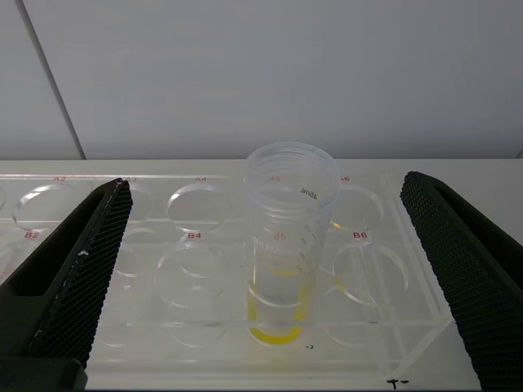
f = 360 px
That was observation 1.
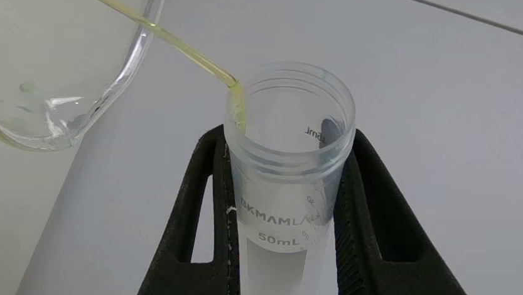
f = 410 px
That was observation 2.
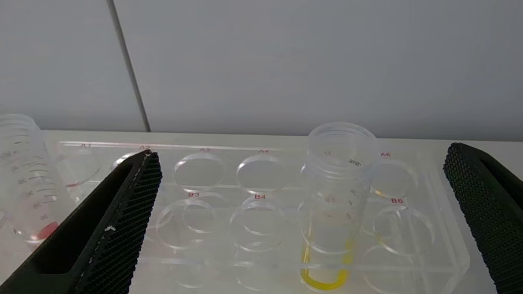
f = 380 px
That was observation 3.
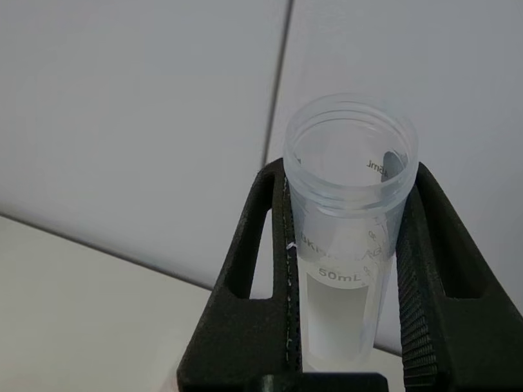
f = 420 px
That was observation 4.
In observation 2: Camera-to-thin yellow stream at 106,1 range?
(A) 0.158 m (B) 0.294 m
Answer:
B
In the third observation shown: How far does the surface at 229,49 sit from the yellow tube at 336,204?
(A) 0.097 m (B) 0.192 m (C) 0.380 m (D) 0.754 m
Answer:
B
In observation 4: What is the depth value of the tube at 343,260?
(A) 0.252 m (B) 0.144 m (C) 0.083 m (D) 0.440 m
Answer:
B
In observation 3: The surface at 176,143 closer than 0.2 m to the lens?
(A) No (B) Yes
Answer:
A
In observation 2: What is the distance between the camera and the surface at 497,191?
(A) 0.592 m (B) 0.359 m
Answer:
B
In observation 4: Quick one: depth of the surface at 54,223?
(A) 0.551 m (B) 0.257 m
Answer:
A
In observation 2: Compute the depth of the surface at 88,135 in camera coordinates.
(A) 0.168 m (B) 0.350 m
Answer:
B
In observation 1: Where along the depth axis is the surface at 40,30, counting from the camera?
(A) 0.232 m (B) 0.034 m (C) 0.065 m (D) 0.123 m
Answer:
A
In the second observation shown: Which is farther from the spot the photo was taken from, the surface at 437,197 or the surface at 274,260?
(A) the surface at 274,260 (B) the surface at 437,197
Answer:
B
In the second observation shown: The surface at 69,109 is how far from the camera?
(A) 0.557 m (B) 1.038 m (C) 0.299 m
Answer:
C
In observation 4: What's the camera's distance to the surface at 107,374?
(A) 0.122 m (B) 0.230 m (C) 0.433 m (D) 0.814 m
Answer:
C
